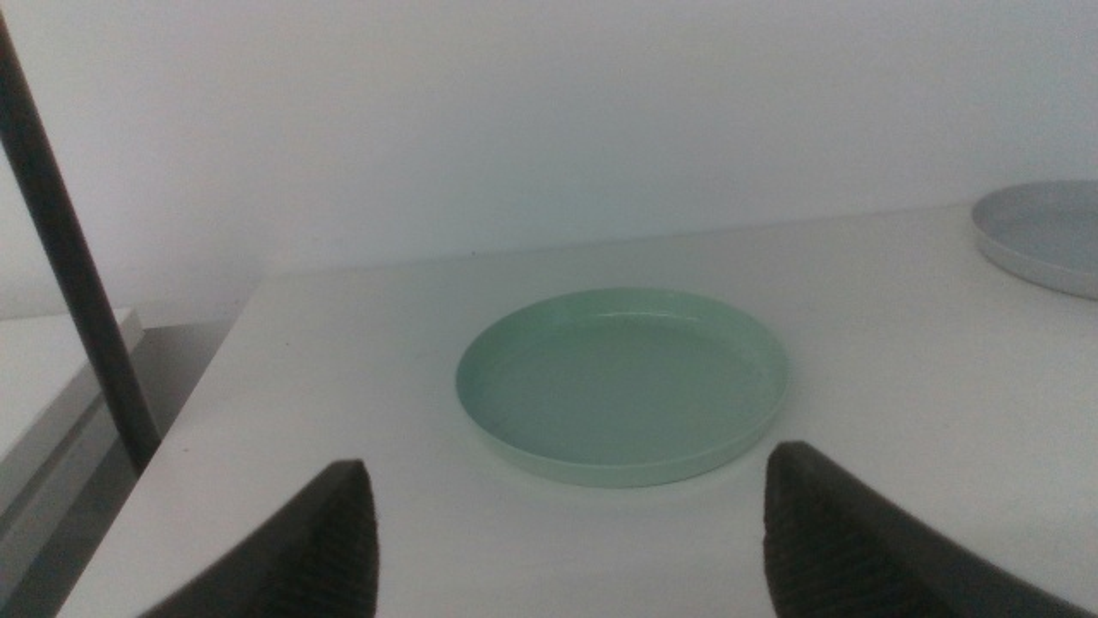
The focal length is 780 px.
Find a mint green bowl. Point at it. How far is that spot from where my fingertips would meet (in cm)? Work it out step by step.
Where the fingertips would meet: at (573, 510), depth: about 11.9 cm
Mint green bowl: at (623, 380), depth: about 46.6 cm
Ahead = object depth - fingertip depth = 46.6 - 11.9 = 34.7 cm
Right of the fingertips: about 4.1 cm
Down from the fingertips: about 1.2 cm
Distance = sqrt(ahead^2 + right^2 + down^2) = sqrt(34.7^2 + 4.1^2 + 1.2^2) = 35.0 cm
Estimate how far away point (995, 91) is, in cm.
62.1
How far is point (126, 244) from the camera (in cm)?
64.3
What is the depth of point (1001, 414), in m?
0.405
